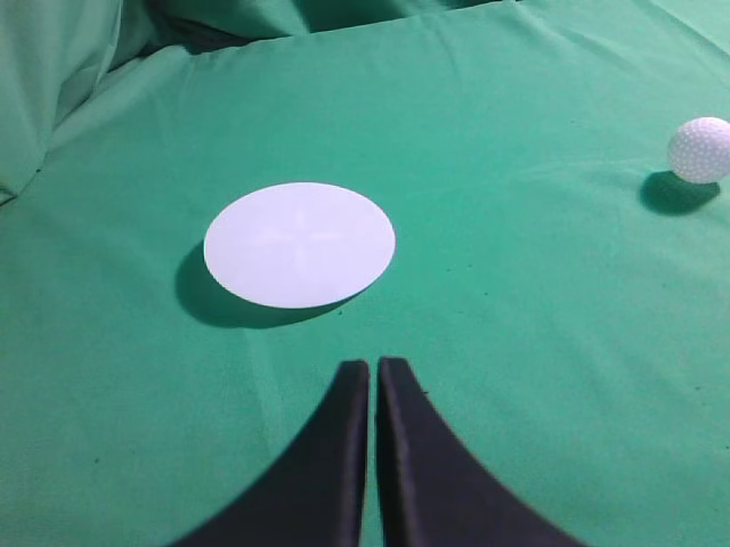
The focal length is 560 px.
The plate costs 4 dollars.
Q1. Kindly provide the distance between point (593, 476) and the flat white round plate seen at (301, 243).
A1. Roughly 20.5 centimetres in a straight line.

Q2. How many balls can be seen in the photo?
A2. One ball

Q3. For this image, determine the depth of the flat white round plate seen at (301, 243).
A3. About 35.0 centimetres from the camera.

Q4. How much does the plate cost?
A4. 4 dollars

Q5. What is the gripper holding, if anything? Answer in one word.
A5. Nothing

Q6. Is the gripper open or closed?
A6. Nearly closed

